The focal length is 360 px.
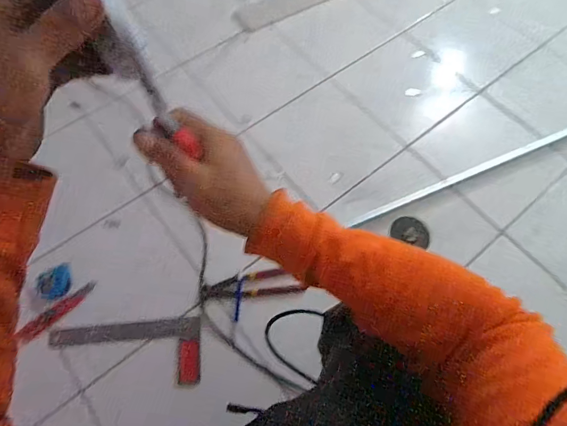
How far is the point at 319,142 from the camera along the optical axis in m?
0.955

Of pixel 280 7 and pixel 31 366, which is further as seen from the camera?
pixel 280 7

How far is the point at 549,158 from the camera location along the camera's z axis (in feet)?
2.984

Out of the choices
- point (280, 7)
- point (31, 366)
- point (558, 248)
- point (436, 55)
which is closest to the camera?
point (31, 366)

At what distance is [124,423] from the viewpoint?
64.9 centimetres

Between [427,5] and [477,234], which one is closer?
[477,234]

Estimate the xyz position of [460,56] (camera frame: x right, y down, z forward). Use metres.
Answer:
(0.515, -0.455, 1.058)

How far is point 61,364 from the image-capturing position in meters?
0.700

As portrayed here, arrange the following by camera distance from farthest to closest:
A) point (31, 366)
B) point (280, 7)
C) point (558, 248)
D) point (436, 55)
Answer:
point (280, 7) > point (436, 55) > point (558, 248) > point (31, 366)

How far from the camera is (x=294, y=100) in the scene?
1.026 m

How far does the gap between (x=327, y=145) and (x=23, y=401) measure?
831 mm

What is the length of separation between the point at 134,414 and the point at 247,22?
3.731ft

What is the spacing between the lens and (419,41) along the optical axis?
1.083 m

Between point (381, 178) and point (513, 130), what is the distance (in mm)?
408

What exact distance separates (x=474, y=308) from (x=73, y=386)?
715mm

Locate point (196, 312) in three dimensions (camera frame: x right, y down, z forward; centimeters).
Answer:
(-17.8, 20.3, 74.7)

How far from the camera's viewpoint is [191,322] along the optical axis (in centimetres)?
74.0

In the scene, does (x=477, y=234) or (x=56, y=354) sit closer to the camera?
(x=56, y=354)

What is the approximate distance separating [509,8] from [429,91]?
467 mm

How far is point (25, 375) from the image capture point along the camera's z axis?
2.208 ft

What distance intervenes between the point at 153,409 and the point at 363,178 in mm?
655

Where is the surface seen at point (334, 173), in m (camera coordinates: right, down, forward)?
(0.125, -0.096, 0.898)

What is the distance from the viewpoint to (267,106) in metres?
0.991
